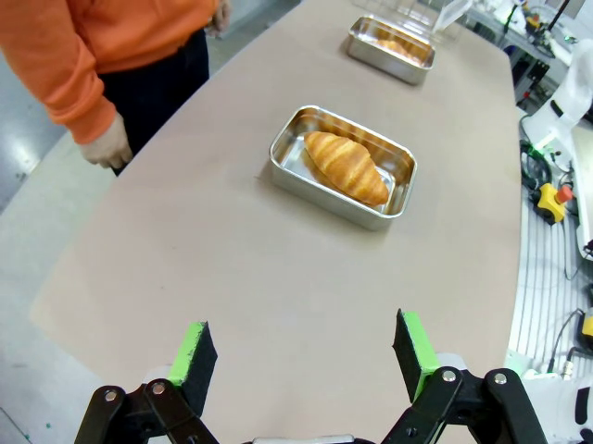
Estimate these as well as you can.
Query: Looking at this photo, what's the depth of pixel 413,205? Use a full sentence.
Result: The distance from the camera to pixel 413,205 is 0.476 m.
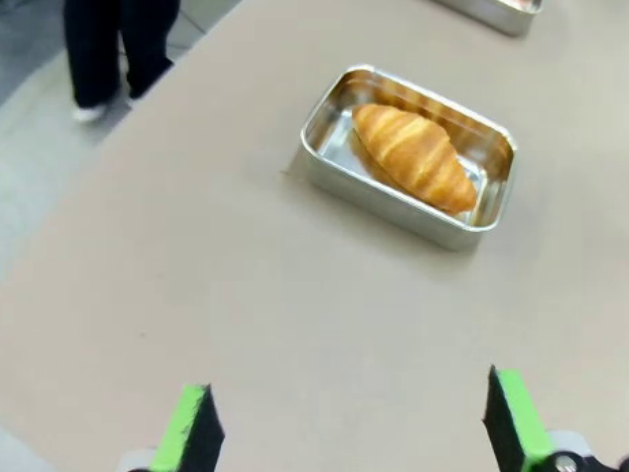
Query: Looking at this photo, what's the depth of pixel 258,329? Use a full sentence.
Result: The distance from the camera to pixel 258,329 is 0.381 m.
